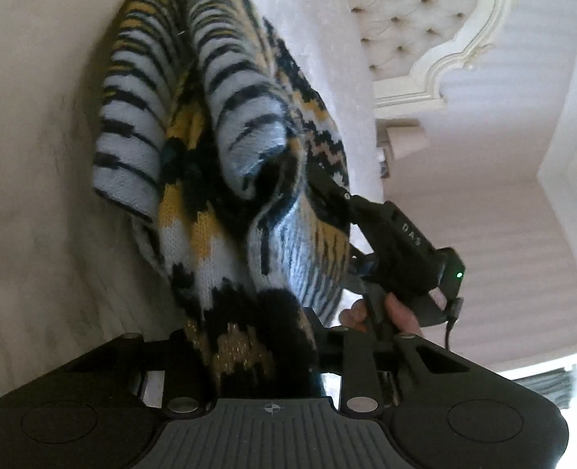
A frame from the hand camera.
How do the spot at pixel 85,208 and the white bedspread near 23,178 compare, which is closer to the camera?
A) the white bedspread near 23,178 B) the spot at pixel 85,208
A) the white bedspread near 23,178

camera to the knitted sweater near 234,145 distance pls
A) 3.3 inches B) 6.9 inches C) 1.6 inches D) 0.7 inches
A) 3.3 inches

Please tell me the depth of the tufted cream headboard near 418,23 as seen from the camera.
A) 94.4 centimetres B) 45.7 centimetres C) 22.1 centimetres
A) 94.4 centimetres

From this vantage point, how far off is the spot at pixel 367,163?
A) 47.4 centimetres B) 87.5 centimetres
B) 87.5 centimetres

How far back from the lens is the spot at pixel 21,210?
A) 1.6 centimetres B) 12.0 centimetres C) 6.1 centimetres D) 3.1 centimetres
C) 6.1 centimetres

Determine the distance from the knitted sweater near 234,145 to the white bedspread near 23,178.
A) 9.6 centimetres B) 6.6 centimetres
B) 6.6 centimetres

